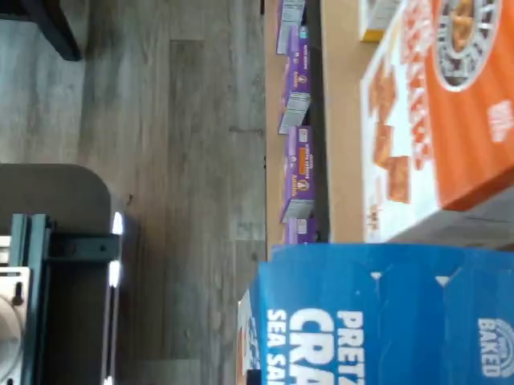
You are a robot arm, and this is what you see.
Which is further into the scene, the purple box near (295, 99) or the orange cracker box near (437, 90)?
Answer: purple box
